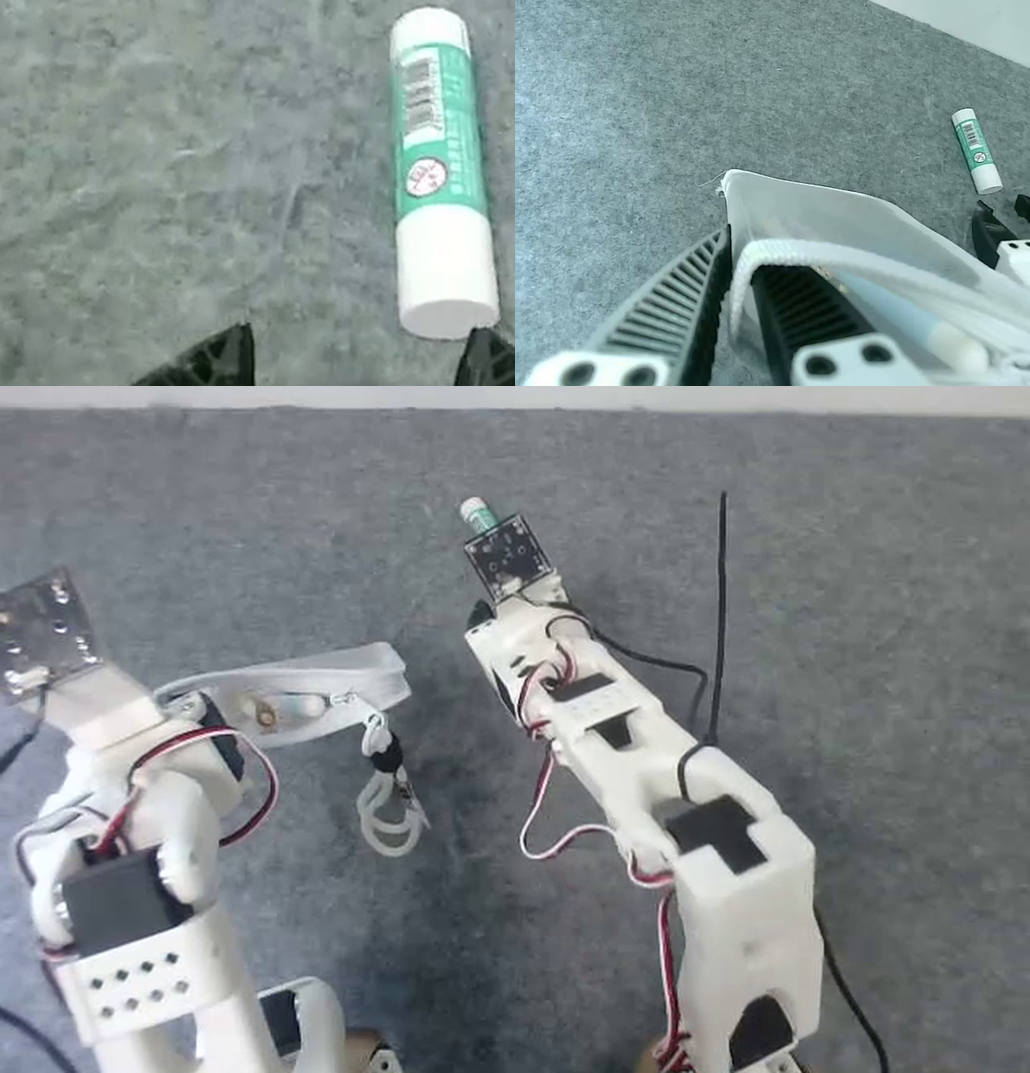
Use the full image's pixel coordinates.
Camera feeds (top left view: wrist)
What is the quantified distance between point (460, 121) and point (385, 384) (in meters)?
0.09

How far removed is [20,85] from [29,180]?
0.109 feet

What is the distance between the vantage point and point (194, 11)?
265 mm

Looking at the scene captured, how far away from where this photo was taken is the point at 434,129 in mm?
237

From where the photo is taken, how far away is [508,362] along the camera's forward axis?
0.11 m

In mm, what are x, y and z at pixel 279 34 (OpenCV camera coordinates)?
(7, -53, 265)

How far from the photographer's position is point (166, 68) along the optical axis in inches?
9.86

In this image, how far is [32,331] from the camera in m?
0.20

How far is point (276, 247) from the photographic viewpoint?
8.76 inches

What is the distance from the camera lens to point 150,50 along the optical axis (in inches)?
9.98

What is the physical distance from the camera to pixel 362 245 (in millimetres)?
226

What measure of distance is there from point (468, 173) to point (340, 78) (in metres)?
0.06

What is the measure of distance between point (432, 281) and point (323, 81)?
80 millimetres

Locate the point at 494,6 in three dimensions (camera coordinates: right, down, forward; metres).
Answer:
(0.092, -0.073, 0.302)

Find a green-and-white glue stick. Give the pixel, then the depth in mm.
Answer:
(438, 171), 229 mm
